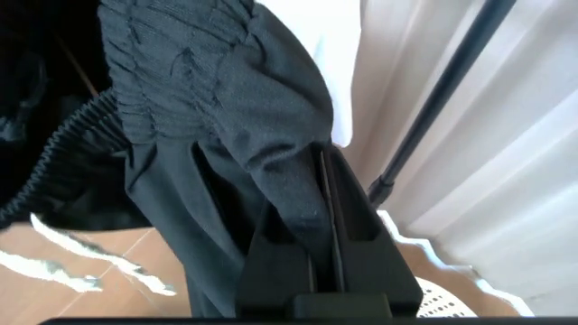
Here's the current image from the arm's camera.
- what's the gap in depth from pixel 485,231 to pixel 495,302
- About 23 centimetres further away.
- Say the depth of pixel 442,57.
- The camera is 62 centimetres from pixel 442,57.
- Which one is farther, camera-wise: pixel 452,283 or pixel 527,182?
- My answer is pixel 452,283.
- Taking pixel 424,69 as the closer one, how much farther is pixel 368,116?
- Pixel 368,116 sits 22 centimetres further back.
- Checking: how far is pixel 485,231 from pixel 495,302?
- 46 centimetres
